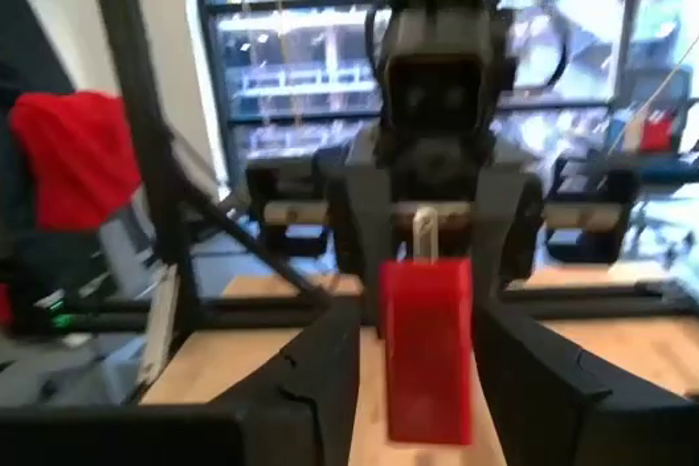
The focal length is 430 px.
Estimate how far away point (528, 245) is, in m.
0.20
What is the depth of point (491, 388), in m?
0.09
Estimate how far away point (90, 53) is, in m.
2.65
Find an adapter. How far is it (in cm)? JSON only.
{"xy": [426, 347], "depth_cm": 12.5}
